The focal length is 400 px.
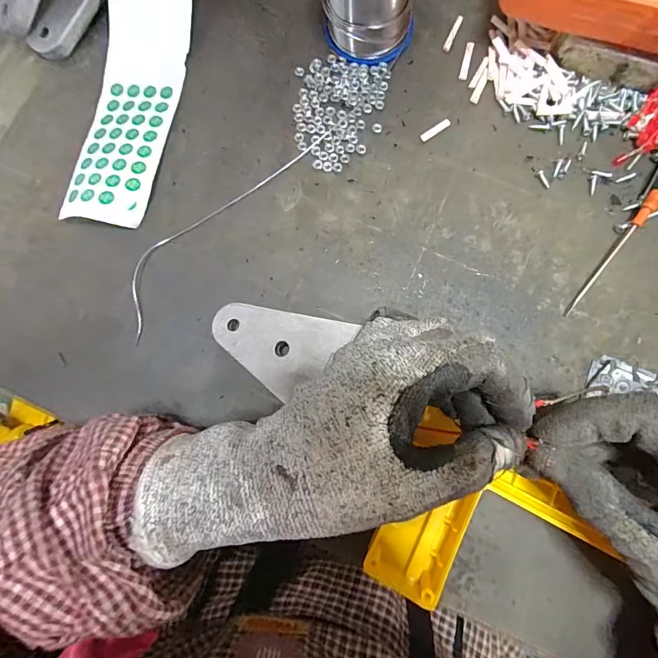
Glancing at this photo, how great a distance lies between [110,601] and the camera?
0.167 metres

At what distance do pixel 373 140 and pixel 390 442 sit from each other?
0.707 ft

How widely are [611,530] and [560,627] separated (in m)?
0.113

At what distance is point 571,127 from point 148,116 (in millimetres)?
303

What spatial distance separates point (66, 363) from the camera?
0.284m

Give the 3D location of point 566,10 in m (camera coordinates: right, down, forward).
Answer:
(0.144, -0.194, 0.213)

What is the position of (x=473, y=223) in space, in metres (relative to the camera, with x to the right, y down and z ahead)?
(0.101, -0.074, 0.261)

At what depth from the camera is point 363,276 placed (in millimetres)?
267

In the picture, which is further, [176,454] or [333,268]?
[333,268]

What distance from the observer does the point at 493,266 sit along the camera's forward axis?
0.257 meters

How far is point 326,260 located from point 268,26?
0.188 metres

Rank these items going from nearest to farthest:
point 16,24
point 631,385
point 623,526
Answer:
1. point 623,526
2. point 631,385
3. point 16,24

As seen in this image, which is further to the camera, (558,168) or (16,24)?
(16,24)

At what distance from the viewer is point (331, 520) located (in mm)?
160

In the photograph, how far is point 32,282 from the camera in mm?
291

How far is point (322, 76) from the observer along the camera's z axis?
28.3 centimetres

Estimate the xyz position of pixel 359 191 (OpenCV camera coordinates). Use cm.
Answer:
(2.3, -9.8, 27.3)

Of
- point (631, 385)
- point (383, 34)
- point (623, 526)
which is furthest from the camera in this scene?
point (383, 34)

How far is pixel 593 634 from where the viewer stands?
0.228m

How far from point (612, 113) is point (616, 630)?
0.329 meters

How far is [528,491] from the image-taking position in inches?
8.65

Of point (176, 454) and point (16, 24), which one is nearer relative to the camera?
point (176, 454)

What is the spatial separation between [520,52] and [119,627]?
0.393 m
